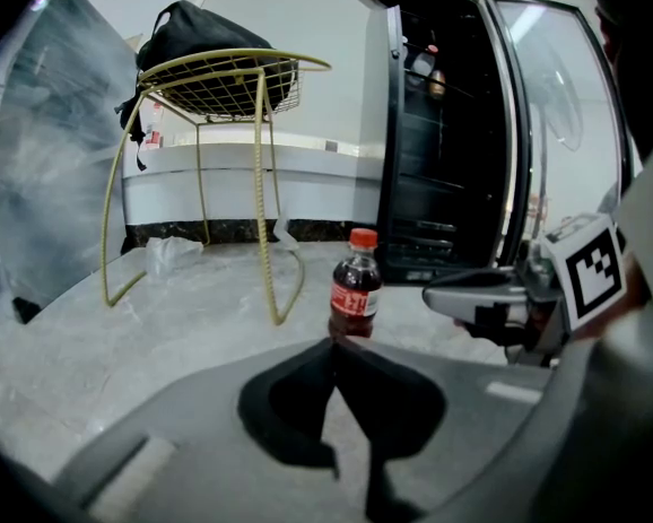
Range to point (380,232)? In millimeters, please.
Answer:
353
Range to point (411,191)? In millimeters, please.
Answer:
480
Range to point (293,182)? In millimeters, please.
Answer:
634
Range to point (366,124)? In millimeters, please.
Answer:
448
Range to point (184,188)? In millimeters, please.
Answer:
509
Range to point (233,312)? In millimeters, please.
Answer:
275
